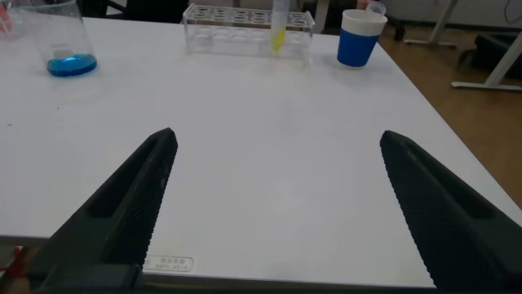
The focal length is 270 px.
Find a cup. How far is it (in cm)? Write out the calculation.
Pixel: (363, 24)
Edges: (340, 34), (375, 43)
Size in the image = √((375 − 340)² + (43 − 34)²) = 36 px
Physical size ≈ 6.6 cm
Depth = focal length × physical size / size in the image = 270 × 6.6 / 36 = 49.5 cm
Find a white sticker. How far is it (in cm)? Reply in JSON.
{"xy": [165, 264], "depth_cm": 22.0}
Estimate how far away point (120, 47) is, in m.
0.519
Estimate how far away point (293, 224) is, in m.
0.257
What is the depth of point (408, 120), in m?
0.401
